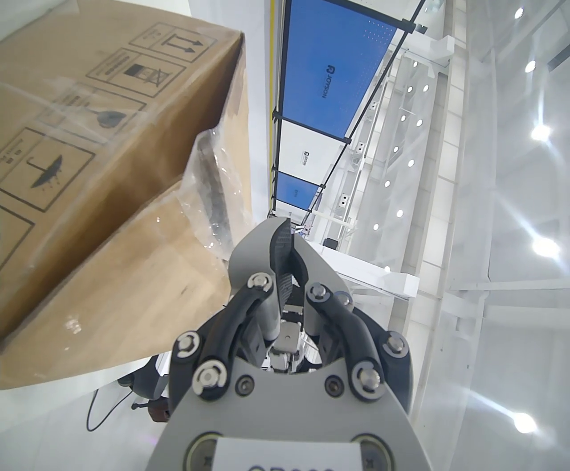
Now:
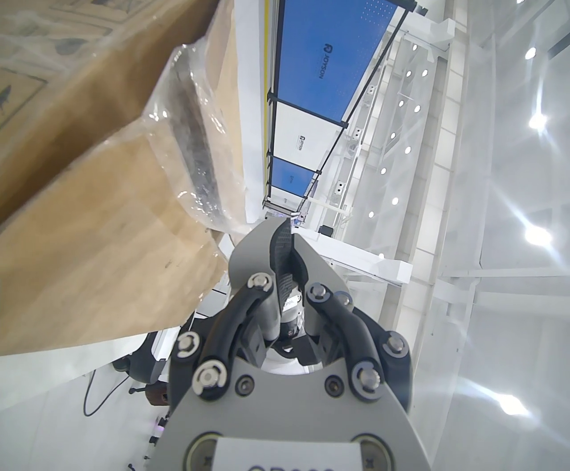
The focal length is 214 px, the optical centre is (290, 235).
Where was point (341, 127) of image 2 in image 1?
[344, 143]
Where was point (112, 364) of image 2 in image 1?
[117, 380]
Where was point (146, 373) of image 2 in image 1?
[150, 389]
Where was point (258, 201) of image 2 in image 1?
[262, 214]
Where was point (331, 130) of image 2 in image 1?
[335, 145]
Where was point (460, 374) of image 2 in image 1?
[471, 391]
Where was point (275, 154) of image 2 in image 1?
[280, 169]
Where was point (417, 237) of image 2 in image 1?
[423, 250]
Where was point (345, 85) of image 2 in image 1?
[347, 103]
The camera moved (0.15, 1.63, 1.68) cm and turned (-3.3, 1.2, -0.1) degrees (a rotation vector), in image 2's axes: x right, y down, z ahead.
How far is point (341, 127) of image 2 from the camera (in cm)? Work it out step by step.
Same point in image 1: (344, 143)
Lens distortion: small
Without the rotation = (344, 143) rotated by (3.3, -1.2, 0.1) degrees = (341, 129)
Disparity in y = 129 − 127 = 2 px, too small to triangulate
Estimated depth ≈ 294.6 cm
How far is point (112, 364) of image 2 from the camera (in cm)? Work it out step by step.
Same point in image 1: (117, 380)
Lens distortion: too large to triangulate
Estimated depth ≈ 152.4 cm
